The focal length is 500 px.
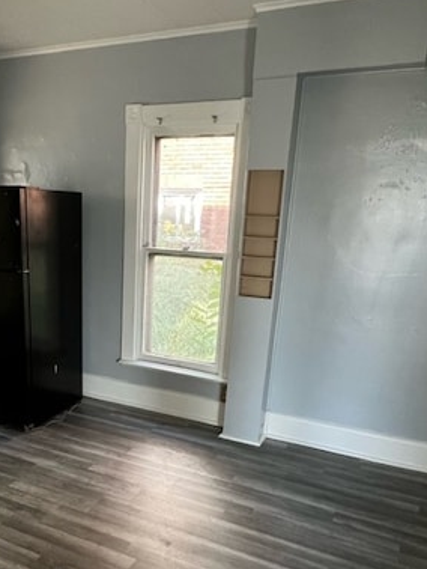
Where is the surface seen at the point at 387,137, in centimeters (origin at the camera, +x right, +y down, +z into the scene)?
(90, -75, 309)

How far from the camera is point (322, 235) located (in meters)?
3.23

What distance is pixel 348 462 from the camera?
3144mm

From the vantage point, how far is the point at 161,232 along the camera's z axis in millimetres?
3613

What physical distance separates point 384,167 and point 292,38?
33.7 inches

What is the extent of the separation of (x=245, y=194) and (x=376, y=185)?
0.72 meters

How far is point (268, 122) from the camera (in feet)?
10.2

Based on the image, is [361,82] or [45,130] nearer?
[361,82]

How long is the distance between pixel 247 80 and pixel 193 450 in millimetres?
2295

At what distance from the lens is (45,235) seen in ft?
10.6

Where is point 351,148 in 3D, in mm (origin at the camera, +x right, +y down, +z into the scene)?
(726, -724, 3154)

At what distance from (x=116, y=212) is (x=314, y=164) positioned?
4.46 ft

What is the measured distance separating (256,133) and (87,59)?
1.40 m

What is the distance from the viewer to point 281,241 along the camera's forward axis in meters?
3.21

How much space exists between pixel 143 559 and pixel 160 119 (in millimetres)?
2698

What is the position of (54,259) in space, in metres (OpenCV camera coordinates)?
(-1.11, -0.15, 3.35)

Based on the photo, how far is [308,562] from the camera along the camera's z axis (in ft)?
7.09

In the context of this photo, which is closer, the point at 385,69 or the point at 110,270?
the point at 385,69

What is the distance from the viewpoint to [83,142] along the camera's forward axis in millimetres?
3687

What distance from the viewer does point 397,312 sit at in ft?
10.3

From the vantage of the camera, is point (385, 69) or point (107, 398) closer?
point (385, 69)
